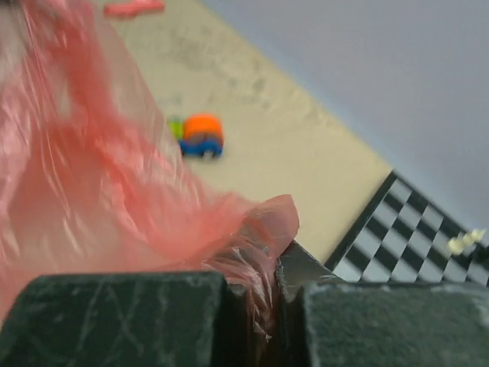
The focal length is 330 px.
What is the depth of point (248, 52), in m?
0.71
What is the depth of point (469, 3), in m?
0.48
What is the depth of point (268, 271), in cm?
8.3
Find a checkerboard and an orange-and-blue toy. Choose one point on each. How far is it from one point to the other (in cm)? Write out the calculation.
Checkerboard: at (398, 239), depth ≈ 53.3 cm
Orange-and-blue toy: at (198, 136), depth ≈ 49.2 cm
Difference across the image ≈ 35.0 cm
Depth difference = 53.3 − 49.2 = 4.1 cm
Total distance = √(difference across the image² + depth difference²) = √(35.0² + 4.1²) = 35.2 cm
